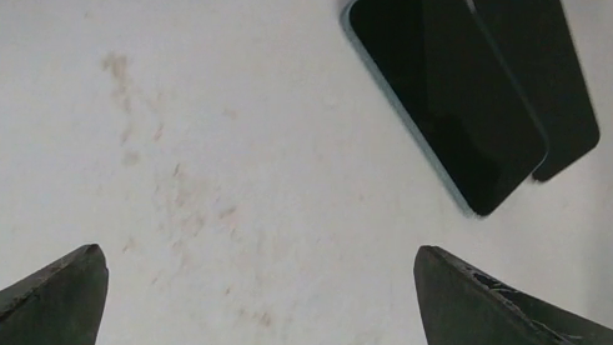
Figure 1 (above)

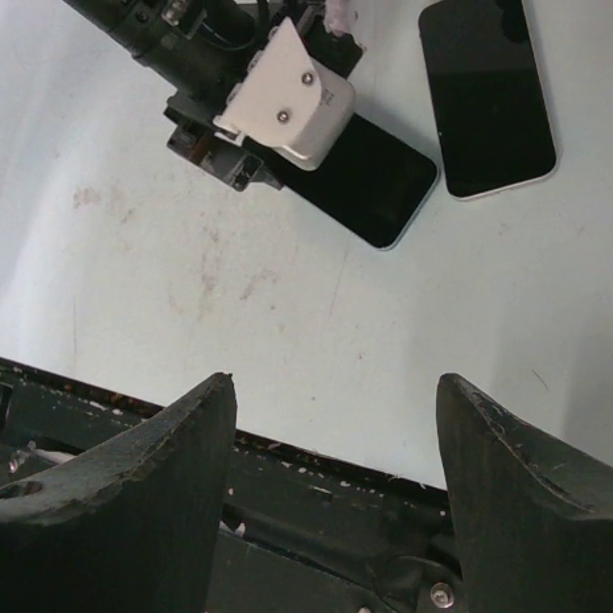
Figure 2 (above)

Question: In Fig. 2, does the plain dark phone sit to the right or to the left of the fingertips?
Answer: right

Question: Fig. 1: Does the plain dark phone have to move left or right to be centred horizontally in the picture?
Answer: left

